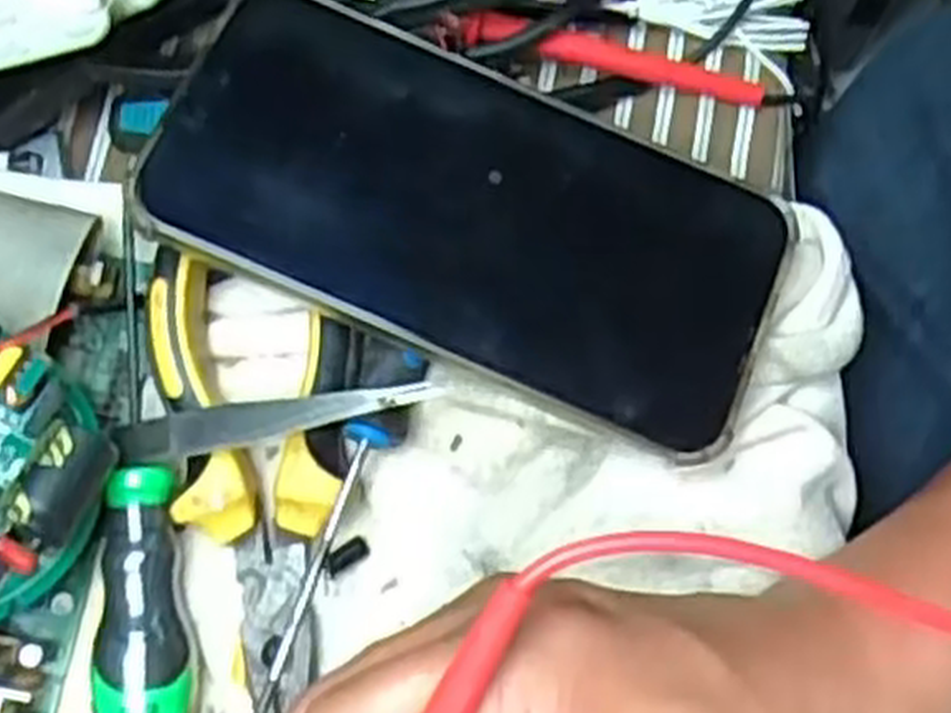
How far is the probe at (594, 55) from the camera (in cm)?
36.4
